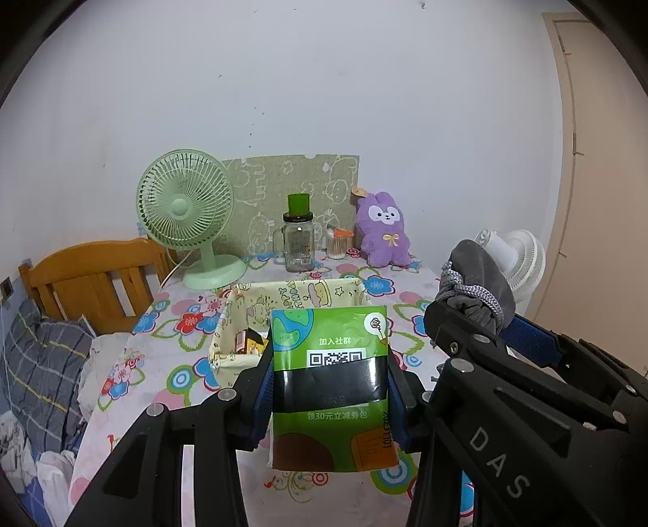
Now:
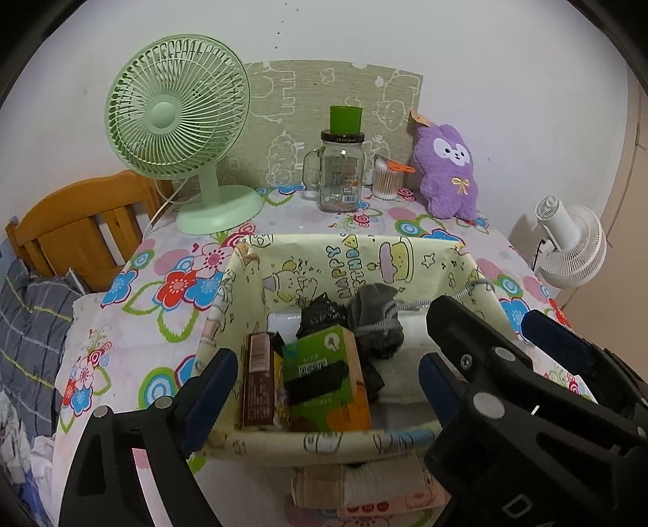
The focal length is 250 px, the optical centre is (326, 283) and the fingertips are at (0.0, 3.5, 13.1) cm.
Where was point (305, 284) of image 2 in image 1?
[270, 311]
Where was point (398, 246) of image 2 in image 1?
[318, 284]
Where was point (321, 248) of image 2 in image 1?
[276, 289]
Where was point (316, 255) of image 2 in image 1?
[274, 293]
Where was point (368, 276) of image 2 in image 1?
[305, 304]
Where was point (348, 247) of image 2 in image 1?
[290, 287]
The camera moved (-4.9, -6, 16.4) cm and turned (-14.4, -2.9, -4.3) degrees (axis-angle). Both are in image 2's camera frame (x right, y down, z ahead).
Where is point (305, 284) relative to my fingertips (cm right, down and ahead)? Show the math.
Same point in image 1: (270, 311)
Lens distortion: small
Without the rotation = (270, 311) rotated by (14.4, 2.9, 4.3) degrees = (283, 244)
Parallax in y = 244 - 284 = -40 px
Pixels from centre = 244 - 283 = -39 px
Depth = (focal length × move down - pixels from centre × move ahead) / parallax = (250 × (-6) - (-39) × 16.4) / (-40) = (-1500 - (-639.6)) / (-40) = -860.4 / (-40) = 21.5 cm
Right of the camera = (x - centre x) × depth / focal length = (305 - 326) × 21.5 / 250 = -1.8 cm
Down from the camera = (y - centre y) × depth / focal length = (284 - 283) × 21.5 / 250 = 0.1 cm
Offset = (right, down, depth) - fingertips = (-1.8, 0.1, 21.5) - (0.0, 3.5, 13.1) = (-1.8, -3.4, 8.4) cm
Between the fingers? no
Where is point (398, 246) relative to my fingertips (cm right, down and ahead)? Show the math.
Same point in image 1: (318, 284)
Lens distortion: small
Without the rotation = (318, 284) rotated by (14.4, 2.9, 4.3) degrees = (333, 220)
Parallax in x = 333 - 398 = -65 px
Pixels from centre = 333 - 326 = 7 px
Depth = (focal length × move right - pixels from centre × move ahead) / parallax = (250 × (-4.9) - 7 × 16.4) / (-65) = (-1225 - 114.8) / (-65) = -1339.8 / (-65) = 20.6 cm
Right of the camera ≈ 6.2 cm
Down from the camera ≈ -3.2 cm
Offset = (right, down, depth) - fingertips = (6.2, -3.2, 20.6) - (0.0, 3.5, 13.1) = (6.2, -6.7, 7.5) cm
Between the fingers? no
